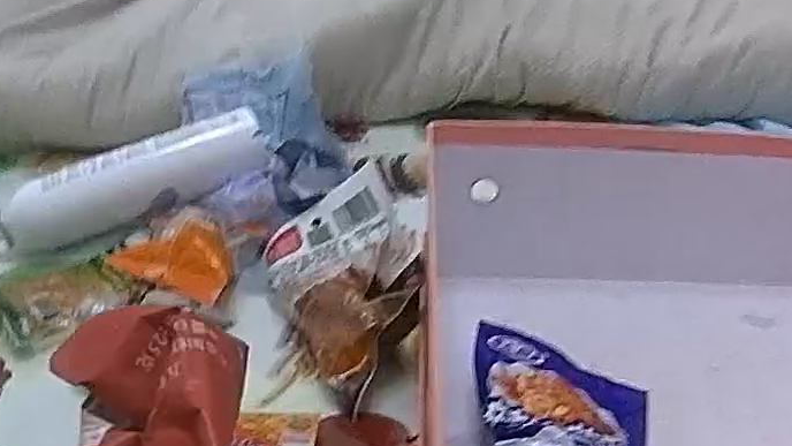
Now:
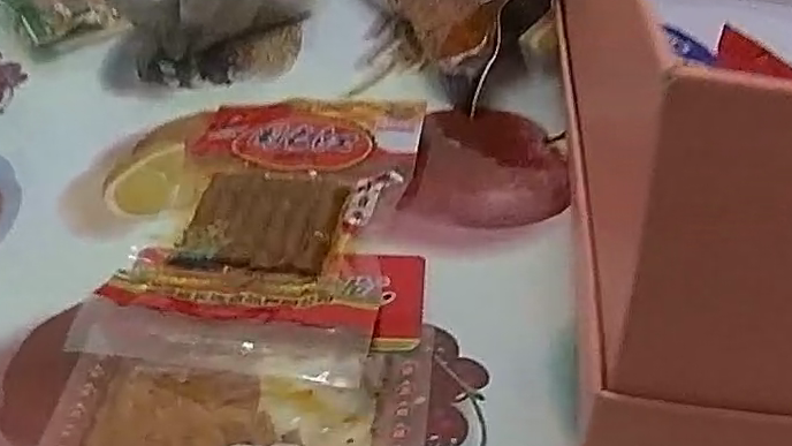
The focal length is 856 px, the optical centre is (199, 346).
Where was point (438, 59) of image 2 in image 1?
[329, 375]
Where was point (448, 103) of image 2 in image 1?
[336, 409]
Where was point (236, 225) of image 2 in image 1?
out of view
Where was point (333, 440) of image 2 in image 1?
out of view
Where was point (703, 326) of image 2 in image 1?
out of view
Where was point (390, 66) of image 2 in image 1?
[294, 375]
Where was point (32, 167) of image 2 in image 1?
out of view
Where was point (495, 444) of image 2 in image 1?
out of view
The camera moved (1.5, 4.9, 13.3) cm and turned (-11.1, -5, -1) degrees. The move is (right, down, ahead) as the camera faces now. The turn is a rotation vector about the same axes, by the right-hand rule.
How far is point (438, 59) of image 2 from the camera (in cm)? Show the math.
In image 1: (329, 375)
Lens distortion: too large to triangulate
Estimated depth ≈ 34.9 cm
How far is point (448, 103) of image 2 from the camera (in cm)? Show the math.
In image 1: (336, 409)
Lens distortion: too large to triangulate
Estimated depth ≈ 35.4 cm
